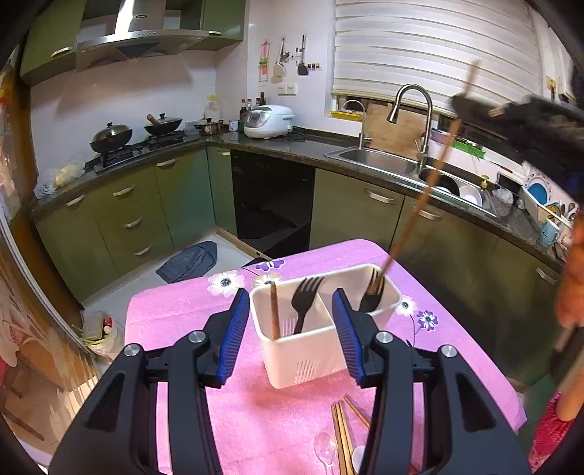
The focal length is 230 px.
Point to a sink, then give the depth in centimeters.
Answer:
(380, 159), 101.6 centimeters

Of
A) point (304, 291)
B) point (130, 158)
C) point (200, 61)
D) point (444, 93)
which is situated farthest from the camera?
point (200, 61)

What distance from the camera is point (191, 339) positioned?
0.246ft

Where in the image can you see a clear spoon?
[325, 448]

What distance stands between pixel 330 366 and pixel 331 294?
10.0cm

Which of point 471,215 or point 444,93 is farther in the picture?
point 444,93

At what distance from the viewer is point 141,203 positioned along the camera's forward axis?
1.170m

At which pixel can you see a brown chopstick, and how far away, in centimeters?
(275, 311), 22.3 centimeters

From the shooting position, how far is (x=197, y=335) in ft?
0.253

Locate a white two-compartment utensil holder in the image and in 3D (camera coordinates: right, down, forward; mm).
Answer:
(310, 351), at (20, 106, 196)

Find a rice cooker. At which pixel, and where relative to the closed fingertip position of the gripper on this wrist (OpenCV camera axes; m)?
(268, 121), offset (-0.122, -0.731, 1.059)

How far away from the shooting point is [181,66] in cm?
133.1

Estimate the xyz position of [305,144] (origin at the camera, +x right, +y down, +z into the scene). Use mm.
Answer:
(89, -533, 1181)

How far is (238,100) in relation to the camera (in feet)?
5.242

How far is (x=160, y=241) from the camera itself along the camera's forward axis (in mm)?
1388

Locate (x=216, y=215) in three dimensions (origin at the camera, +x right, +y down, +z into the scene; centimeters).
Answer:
(-57.2, -19.4, 168.7)

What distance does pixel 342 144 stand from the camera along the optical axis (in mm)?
1250

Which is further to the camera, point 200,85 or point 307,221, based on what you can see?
point 200,85

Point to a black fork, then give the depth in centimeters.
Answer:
(305, 300), 23.4 centimeters

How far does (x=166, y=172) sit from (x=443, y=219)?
148.6 cm

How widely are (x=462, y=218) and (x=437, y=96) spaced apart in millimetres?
823

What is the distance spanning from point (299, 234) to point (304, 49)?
1299 millimetres

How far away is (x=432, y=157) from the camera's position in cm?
102.6
